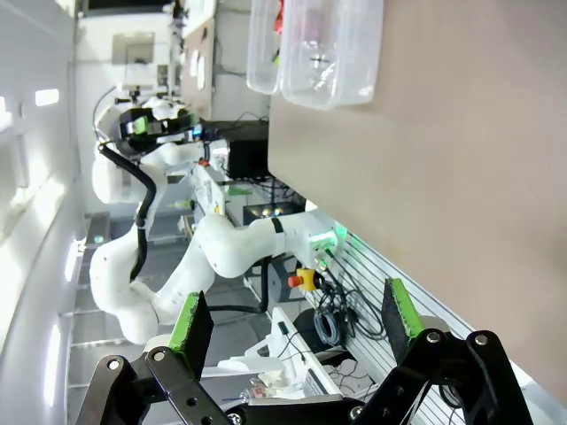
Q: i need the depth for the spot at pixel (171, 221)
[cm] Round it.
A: In camera coordinates, the spot at pixel (171, 221) has a depth of 489 centimetres.
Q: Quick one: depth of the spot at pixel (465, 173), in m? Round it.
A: The spot at pixel (465, 173) sits 0.39 metres from the camera.
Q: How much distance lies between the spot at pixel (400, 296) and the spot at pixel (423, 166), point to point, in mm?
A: Measured in 3D, the distance from the spot at pixel (400, 296) to the spot at pixel (423, 166) is 399 millimetres.
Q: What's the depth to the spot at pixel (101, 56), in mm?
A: From the viewpoint of this photo, the spot at pixel (101, 56) is 4778 millimetres away.
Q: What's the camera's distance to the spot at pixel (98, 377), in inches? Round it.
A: In this image, the depth of the spot at pixel (98, 377) is roughly 3 inches.
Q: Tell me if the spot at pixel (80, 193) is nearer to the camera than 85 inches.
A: No
